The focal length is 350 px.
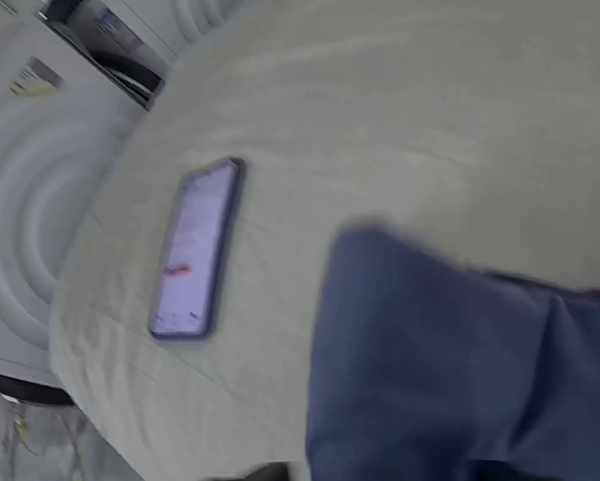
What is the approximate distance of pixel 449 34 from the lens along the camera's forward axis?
0.274m

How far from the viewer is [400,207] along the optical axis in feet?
0.714

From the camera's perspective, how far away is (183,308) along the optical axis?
0.929ft

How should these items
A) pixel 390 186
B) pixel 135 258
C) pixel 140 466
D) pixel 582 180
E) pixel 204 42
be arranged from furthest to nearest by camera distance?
pixel 204 42 > pixel 135 258 > pixel 140 466 > pixel 390 186 > pixel 582 180

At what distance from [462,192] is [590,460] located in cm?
17.0

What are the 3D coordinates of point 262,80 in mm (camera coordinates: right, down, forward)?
(-50, -183, 383)

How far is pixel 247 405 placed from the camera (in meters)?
0.218

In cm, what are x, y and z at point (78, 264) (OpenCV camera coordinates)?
(-33.9, 1.9, 47.2)

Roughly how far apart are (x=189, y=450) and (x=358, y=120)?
29.0 centimetres

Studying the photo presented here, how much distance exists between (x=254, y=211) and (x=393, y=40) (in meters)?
0.213

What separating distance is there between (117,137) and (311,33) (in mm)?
443

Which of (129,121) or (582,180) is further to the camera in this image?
(129,121)

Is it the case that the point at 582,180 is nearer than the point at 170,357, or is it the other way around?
the point at 582,180

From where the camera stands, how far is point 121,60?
0.666 metres

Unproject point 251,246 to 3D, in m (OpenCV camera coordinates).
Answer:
(-0.038, 0.004, 0.274)

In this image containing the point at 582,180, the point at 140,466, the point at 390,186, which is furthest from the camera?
the point at 140,466

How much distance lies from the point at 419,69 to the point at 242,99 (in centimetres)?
20.0

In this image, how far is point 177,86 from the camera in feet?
1.731

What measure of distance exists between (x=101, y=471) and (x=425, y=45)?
1.507 metres

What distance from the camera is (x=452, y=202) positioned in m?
0.200

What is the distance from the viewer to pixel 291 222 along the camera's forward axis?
0.262 meters

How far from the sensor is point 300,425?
0.627 feet

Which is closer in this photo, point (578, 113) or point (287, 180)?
point (578, 113)
